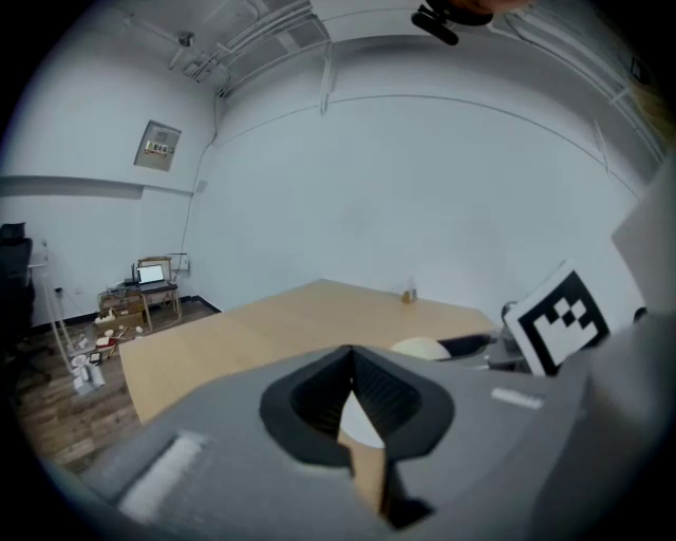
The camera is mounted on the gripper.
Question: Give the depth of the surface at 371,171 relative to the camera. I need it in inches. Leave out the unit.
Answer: 39.5

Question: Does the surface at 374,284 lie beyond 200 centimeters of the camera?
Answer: No.

